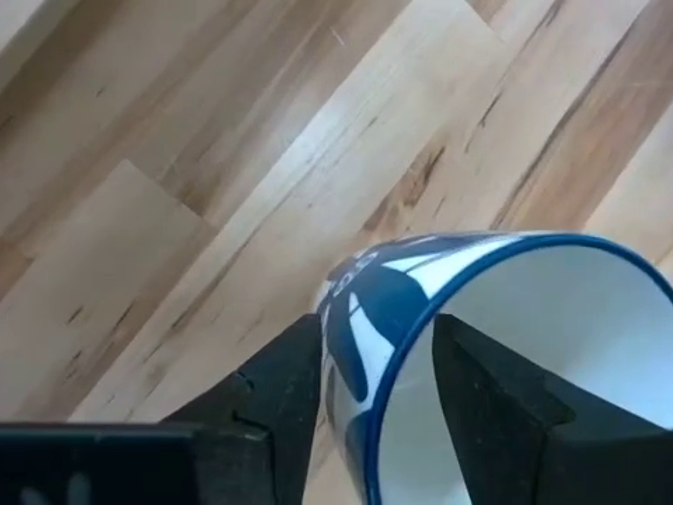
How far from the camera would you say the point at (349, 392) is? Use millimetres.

approximately 98 mm

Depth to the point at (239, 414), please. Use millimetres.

approximately 61 mm

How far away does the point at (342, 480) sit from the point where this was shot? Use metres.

approximately 0.196 m

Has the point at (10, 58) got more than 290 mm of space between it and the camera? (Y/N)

N

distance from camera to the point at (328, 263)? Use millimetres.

approximately 187 mm

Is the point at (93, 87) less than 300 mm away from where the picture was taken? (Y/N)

Y

